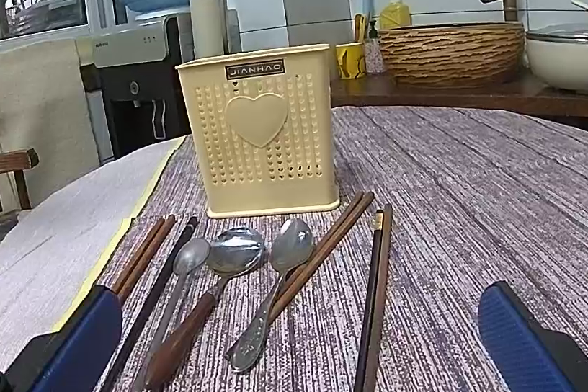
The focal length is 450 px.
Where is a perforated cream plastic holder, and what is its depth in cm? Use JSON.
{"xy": [259, 109], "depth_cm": 39.8}
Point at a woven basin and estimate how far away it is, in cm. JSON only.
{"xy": [462, 53], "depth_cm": 90.9}
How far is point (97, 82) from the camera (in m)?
1.198
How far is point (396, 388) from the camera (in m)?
0.202
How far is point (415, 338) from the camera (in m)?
0.237
